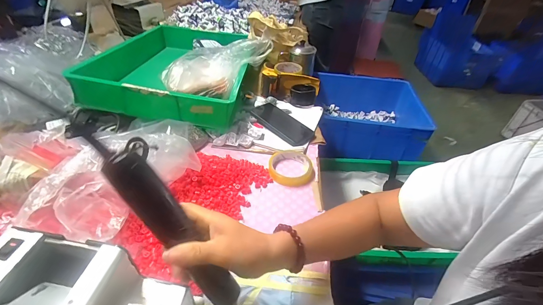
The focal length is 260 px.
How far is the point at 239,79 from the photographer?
2.442ft

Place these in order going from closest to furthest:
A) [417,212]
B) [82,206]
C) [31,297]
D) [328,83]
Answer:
[31,297], [417,212], [82,206], [328,83]

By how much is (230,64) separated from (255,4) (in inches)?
64.34

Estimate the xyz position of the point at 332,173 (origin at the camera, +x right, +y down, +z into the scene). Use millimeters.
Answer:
(227, 79, 980)

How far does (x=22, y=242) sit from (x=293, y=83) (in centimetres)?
70.2

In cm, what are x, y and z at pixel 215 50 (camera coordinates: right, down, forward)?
(-18.4, -33.7, 87.0)

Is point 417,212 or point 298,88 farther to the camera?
point 298,88

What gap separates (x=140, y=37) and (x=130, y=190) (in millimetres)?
929

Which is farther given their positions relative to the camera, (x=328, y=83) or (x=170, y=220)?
(x=328, y=83)

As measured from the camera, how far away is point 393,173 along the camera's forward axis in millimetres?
1010

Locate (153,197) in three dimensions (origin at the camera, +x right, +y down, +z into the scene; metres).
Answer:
(-0.116, 0.044, 0.258)

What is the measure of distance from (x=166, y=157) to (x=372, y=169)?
0.798 metres

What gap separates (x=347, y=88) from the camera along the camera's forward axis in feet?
4.707

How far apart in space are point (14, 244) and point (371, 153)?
1133 mm

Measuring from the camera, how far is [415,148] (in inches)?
44.40

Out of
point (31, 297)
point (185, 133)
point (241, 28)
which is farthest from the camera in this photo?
point (241, 28)

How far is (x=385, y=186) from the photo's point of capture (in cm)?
101.0

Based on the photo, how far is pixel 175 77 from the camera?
0.678 metres

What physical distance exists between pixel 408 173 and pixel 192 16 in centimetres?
120.0

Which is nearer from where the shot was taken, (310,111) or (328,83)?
(310,111)

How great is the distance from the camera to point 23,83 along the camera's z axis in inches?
23.87

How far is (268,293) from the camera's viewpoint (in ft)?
1.201

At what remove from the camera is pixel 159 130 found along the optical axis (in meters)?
0.560
